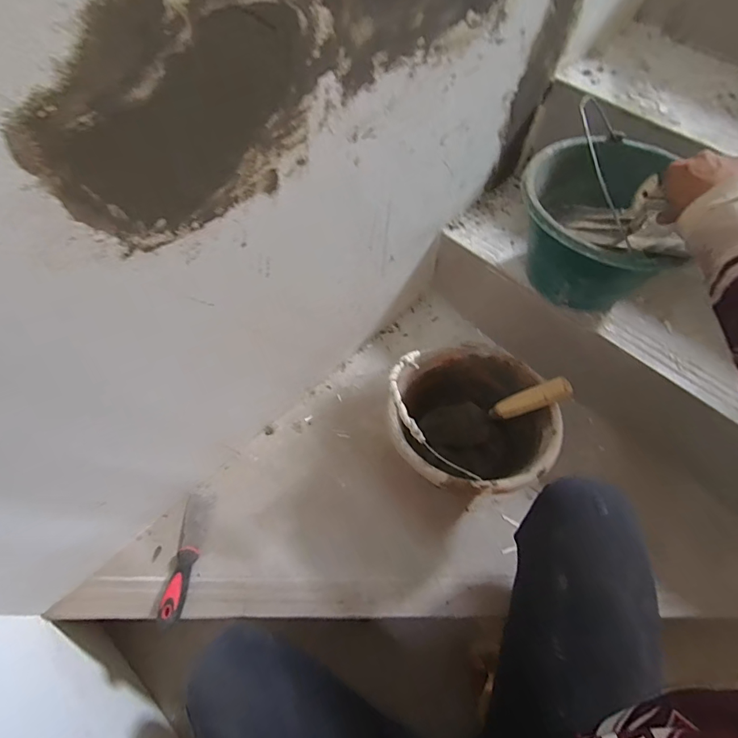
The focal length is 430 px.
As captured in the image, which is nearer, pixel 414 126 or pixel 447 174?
pixel 414 126

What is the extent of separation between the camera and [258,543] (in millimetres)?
705

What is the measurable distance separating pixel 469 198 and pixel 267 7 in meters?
0.565

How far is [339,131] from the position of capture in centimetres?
48.5

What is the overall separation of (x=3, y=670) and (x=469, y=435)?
71.3cm

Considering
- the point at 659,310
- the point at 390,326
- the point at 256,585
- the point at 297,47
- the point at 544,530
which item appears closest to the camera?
the point at 297,47

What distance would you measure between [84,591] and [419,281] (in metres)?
0.815

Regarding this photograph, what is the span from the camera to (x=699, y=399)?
64.7 cm

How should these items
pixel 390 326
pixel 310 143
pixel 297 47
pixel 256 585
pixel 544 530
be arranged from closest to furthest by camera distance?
1. pixel 297 47
2. pixel 310 143
3. pixel 544 530
4. pixel 256 585
5. pixel 390 326

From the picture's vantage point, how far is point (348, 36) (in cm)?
41.3

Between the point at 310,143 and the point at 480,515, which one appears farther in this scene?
the point at 480,515

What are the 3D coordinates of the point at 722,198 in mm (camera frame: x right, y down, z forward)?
(353, -171, 429)

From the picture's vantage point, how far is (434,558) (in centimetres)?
69.9

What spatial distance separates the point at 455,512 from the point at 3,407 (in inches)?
25.39

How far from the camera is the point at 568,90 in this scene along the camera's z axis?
0.768m

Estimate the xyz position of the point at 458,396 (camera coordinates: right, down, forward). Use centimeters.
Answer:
(16.1, 4.9, 76.7)

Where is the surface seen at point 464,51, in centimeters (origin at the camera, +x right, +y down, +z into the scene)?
(12.3, -40.9, 55.4)

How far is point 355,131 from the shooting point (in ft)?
1.643

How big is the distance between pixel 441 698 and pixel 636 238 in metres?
0.796

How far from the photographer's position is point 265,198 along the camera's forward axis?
1.534 ft

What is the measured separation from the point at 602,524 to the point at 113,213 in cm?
59.7

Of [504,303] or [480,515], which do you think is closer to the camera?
[480,515]

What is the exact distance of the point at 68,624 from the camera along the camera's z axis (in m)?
0.677
